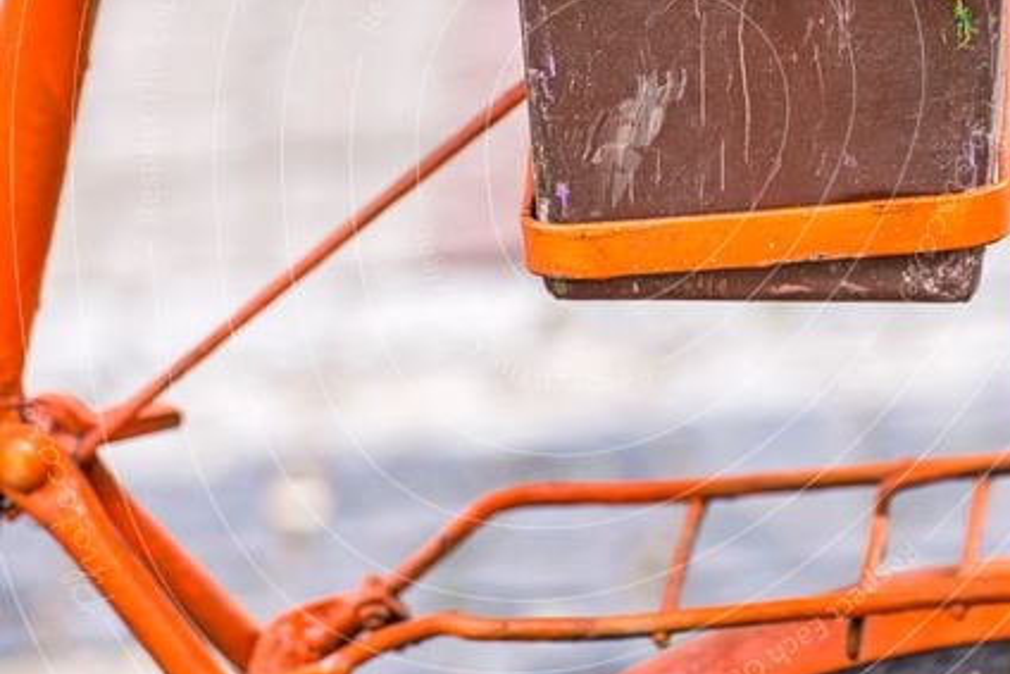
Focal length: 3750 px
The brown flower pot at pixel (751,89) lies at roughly 1.28 m from the camera.
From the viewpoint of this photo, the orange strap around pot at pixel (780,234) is 1.29 m away.
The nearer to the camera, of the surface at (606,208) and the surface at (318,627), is the surface at (606,208).
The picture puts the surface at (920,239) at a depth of 1.28 m.
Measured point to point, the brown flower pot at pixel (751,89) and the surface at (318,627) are 0.35 m apart.
